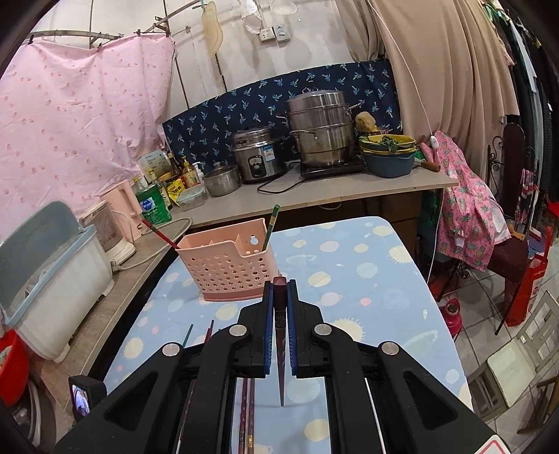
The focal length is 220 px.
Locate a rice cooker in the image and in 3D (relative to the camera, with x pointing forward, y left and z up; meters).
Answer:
[256, 155], at (0.945, 0.110, 0.363)

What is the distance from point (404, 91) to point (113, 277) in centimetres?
148.4

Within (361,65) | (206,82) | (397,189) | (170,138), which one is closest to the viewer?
(397,189)

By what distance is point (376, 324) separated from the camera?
1.012 ft

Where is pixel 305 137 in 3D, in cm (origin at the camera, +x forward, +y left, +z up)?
(81.4, -9.8, 39.7)

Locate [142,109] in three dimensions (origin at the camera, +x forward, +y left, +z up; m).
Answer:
(0.889, 0.787, 0.712)

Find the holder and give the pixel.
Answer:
(227, 269)

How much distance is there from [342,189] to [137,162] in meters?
1.119

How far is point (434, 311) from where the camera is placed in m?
0.285

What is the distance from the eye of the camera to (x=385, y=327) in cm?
29.9

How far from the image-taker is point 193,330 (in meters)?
0.393

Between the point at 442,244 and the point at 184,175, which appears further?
the point at 184,175

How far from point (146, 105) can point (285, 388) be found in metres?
1.397

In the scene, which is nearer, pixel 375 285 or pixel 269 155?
pixel 375 285

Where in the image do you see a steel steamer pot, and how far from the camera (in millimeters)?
[321,129], 768 millimeters

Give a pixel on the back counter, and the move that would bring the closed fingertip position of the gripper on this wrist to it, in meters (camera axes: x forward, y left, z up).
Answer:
[314, 195], offset (0.624, -0.118, 0.176)

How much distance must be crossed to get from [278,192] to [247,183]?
11.55 inches

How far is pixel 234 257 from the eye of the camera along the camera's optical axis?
39.1 centimetres

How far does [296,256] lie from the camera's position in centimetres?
52.8

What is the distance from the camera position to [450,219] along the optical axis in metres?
0.707

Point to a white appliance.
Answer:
[52, 279]

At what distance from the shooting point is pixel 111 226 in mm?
643

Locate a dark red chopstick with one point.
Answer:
[280,335]
